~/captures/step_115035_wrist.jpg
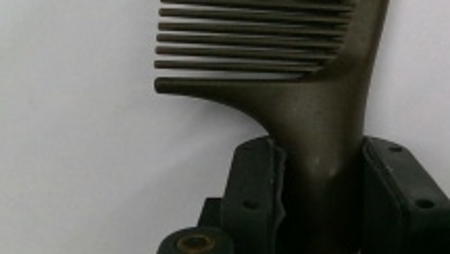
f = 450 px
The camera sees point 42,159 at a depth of 4.8 inches.
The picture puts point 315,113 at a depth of 3.5 inches.
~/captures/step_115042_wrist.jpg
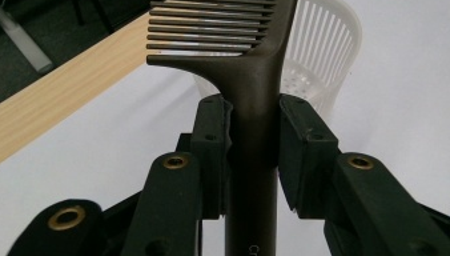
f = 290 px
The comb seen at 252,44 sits 3.9 inches from the camera.
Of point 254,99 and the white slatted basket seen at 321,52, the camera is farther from the white slatted basket seen at 321,52.
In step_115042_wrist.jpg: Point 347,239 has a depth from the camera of 2.8 inches.
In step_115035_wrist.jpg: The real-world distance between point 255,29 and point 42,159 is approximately 2.6 inches.
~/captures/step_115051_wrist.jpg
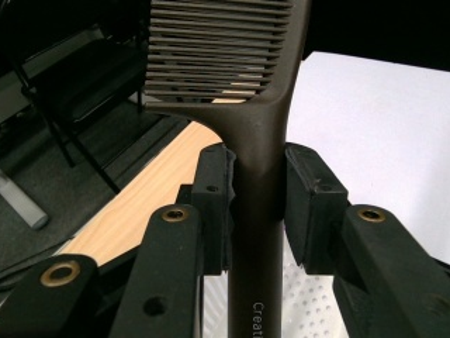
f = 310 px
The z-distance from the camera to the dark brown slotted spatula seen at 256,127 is 3.8 inches.
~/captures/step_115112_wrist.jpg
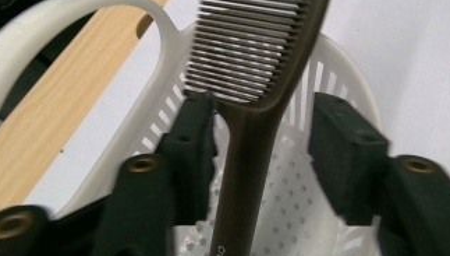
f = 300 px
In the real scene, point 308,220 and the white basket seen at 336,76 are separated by 3.7 inches, point to point.
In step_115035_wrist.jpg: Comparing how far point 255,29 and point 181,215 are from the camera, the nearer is point 255,29.
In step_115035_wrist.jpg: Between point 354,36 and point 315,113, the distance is 0.7 inches.
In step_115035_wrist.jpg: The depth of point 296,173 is 3.6 inches.
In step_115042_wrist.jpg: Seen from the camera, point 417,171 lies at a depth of 9.7 inches.
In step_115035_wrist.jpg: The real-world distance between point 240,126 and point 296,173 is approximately 0.9 inches.
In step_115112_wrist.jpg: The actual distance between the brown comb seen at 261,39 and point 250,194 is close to 2.0 inches.
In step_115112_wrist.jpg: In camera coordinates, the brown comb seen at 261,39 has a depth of 3.8 inches.
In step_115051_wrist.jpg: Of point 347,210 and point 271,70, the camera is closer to point 347,210.
